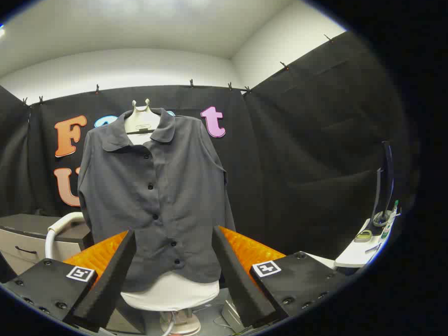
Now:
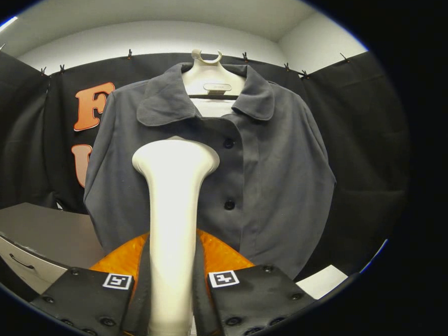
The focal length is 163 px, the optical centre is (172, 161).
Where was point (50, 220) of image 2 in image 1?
[48, 221]
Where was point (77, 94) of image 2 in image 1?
[56, 125]
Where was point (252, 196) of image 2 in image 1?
[163, 182]
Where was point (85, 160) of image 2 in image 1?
[66, 180]
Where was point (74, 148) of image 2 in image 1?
[56, 171]
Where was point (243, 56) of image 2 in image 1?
[190, 83]
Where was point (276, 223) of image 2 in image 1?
[183, 198]
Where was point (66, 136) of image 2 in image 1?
[47, 161]
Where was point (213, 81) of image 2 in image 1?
[141, 123]
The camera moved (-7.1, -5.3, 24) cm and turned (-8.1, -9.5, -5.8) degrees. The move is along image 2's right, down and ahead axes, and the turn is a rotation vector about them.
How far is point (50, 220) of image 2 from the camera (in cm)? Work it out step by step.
Match in image 1: (48, 221)
Lens distortion: too large to triangulate
Estimated depth ≈ 38.7 cm
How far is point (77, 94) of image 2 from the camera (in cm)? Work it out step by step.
Match in image 1: (56, 125)
Lens distortion: too large to triangulate
Estimated depth ≈ 88.4 cm
